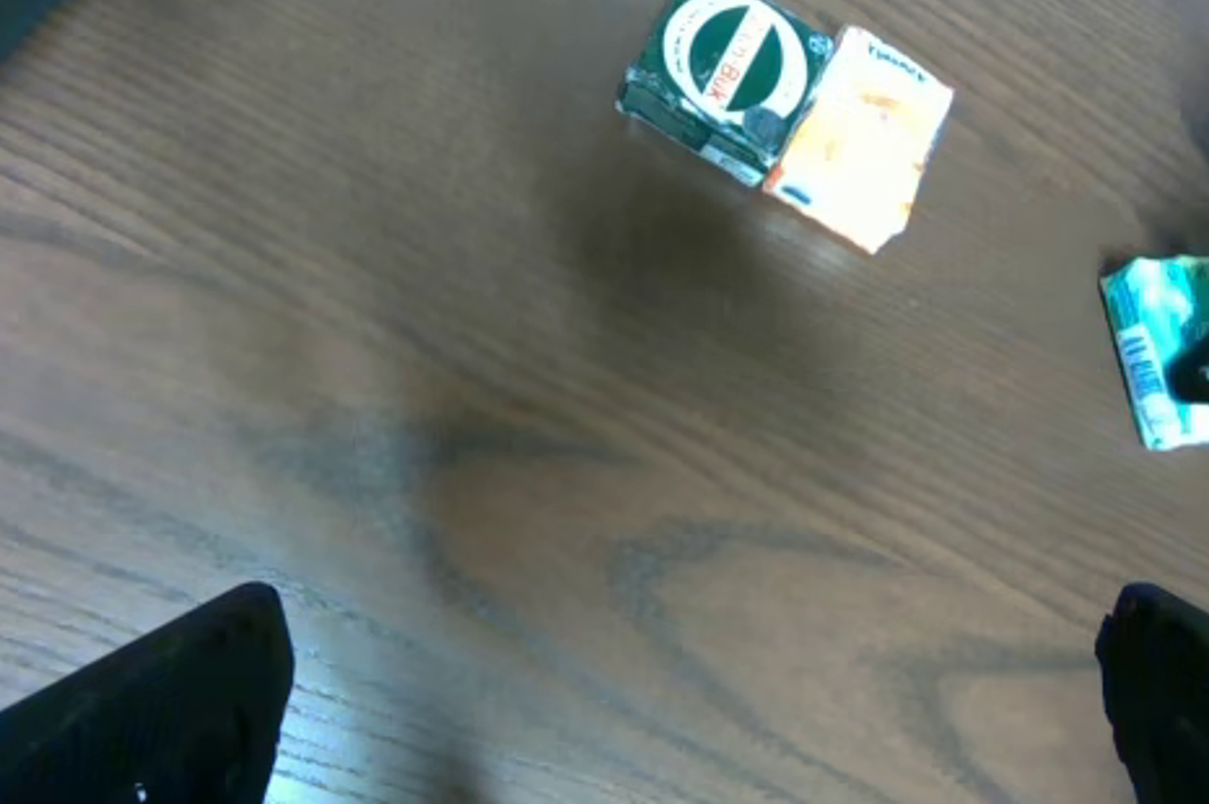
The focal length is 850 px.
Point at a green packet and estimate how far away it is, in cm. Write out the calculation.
Pixel: (725, 73)
Opposite edges: (653, 29), (801, 116)
Span in the image = √((801 − 653)² + (116 − 29)²) = 172 px
True span ≈ 6.2 cm
Distance from the camera = focal length × true span / span in the image = 850 × 6.2 / 172 = 30.6 cm
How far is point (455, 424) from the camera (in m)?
0.273
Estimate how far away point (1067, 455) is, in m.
0.340
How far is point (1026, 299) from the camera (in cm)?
35.3
